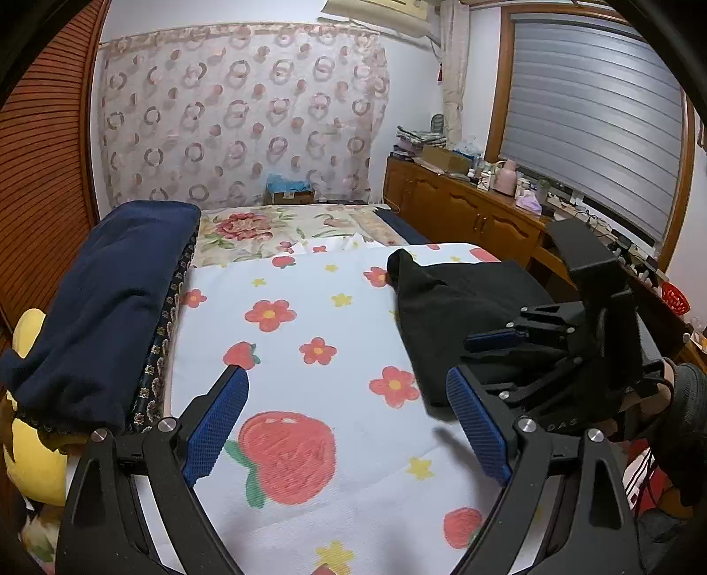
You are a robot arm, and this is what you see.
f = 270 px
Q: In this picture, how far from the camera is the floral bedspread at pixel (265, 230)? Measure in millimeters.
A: 1115
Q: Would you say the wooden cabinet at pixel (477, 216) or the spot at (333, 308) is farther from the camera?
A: wooden cabinet at pixel (477, 216)
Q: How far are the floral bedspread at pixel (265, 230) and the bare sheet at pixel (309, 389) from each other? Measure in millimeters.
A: 1015
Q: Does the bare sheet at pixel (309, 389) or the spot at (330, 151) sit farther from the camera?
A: spot at (330, 151)
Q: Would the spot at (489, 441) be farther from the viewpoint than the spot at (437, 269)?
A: No
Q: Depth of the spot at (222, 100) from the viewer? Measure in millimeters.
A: 1357
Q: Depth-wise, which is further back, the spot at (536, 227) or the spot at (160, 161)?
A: spot at (160, 161)
